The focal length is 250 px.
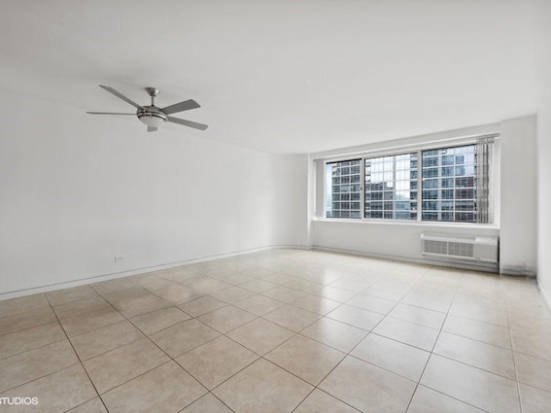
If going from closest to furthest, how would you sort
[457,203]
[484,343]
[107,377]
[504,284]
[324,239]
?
[107,377] → [484,343] → [504,284] → [457,203] → [324,239]

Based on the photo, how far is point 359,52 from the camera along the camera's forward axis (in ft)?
7.96

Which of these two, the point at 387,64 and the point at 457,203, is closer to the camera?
the point at 387,64

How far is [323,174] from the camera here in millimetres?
7150

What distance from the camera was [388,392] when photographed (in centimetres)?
174

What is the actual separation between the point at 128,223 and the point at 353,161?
18.1 ft

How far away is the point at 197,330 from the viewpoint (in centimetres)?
249

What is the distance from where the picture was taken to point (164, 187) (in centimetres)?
471

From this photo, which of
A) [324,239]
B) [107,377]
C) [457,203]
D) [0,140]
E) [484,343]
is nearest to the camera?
[107,377]

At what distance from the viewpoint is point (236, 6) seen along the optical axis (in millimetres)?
1840

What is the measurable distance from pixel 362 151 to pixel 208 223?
4.01 meters

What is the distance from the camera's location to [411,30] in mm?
2116

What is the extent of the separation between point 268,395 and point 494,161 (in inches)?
221

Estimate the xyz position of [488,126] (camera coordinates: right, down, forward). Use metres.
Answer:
(3.82, -1.44, 4.73)

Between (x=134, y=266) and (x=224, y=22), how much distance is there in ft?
13.1

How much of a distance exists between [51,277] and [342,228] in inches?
230

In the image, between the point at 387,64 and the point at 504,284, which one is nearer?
the point at 387,64

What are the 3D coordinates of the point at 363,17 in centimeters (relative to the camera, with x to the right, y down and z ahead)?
(67, -144, 197)

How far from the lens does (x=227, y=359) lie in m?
2.05

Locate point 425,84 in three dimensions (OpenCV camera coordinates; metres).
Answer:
(1.76, -1.45, 3.06)

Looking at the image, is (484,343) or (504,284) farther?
(504,284)

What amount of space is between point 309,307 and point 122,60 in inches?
134

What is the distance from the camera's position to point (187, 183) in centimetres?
507
